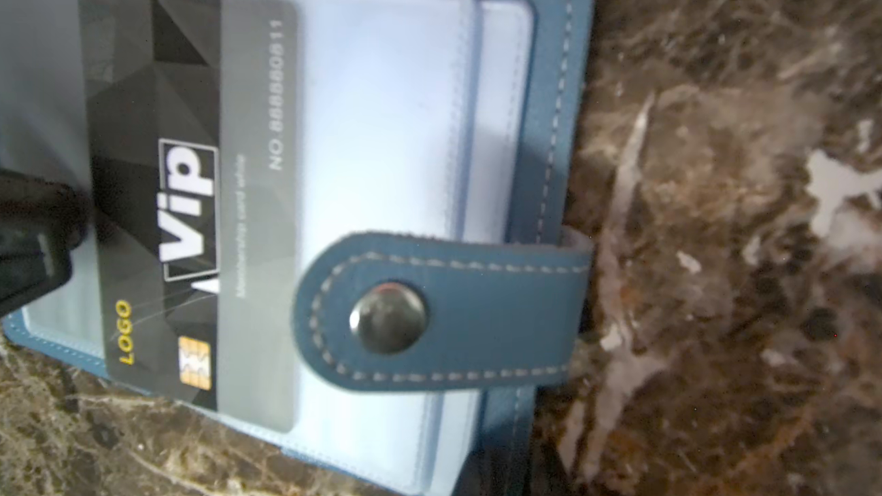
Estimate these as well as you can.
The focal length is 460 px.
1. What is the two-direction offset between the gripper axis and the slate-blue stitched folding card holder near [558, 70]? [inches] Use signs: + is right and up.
[0.4, 2.9]
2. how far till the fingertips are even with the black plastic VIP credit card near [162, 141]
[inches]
1.3
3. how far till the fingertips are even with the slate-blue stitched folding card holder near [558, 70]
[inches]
0.7
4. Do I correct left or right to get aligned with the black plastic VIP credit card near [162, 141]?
left
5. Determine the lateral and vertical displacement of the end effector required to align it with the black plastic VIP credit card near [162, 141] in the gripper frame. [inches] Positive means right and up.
[-2.8, 2.2]
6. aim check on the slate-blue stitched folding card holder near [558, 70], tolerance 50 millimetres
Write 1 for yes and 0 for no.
0
